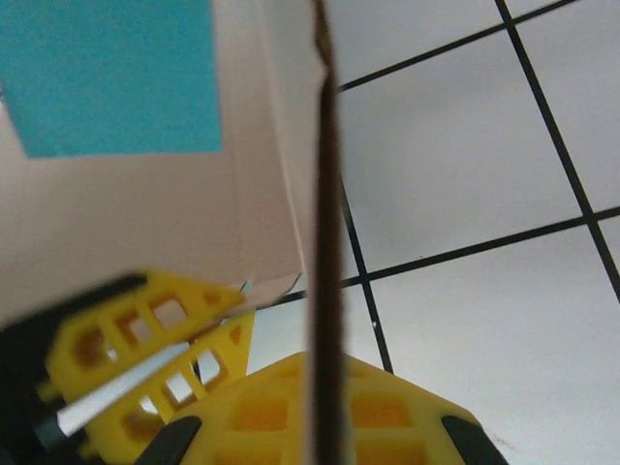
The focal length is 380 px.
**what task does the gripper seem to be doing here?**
Reaching into or handling a cardboard box

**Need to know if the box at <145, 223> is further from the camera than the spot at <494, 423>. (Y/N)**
Y.

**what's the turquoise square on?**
The turquoise square is on the cardboard surface.

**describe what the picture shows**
A close-up wrist view of yellow slotted gripper fingers by a cardboard box wall, with a turquoise square at the upper left and a white tiled floor with dark grout lines on the right.

